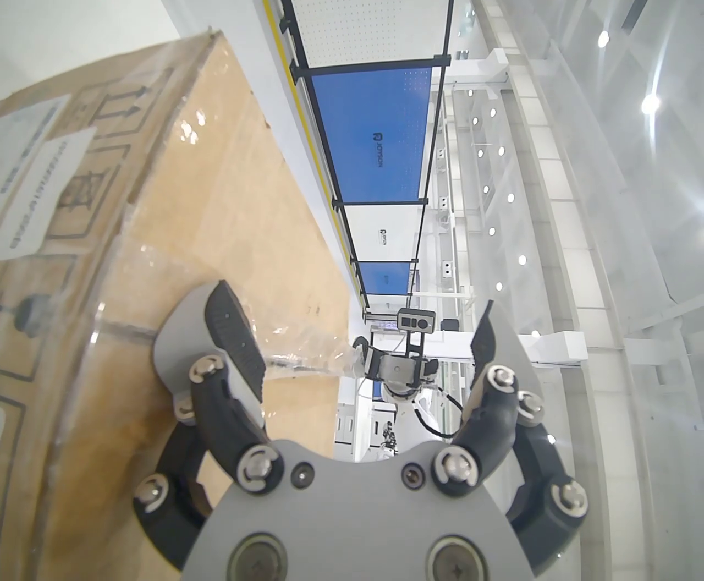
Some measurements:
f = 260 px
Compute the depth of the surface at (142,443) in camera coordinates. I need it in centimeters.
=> 7.5 centimeters
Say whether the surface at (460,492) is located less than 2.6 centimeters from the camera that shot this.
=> no
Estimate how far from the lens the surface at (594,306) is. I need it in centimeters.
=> 503.2 centimeters
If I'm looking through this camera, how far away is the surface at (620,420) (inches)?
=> 170.1 inches
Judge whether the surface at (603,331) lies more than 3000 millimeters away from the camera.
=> yes
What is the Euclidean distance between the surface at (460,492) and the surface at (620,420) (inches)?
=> 264.2 inches
